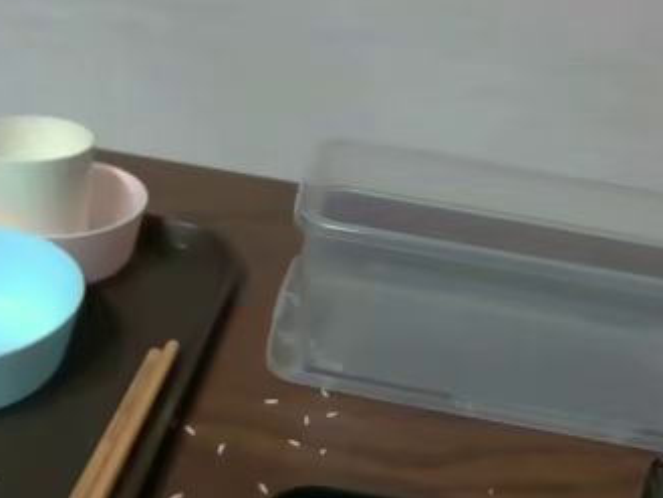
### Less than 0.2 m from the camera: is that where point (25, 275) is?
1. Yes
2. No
2

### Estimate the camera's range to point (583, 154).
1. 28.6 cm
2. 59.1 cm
2

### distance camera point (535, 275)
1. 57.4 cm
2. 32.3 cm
2

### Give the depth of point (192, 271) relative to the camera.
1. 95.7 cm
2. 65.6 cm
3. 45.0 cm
3

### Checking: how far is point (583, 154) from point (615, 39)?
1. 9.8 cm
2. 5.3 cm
1

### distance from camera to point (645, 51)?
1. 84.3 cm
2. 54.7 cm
2

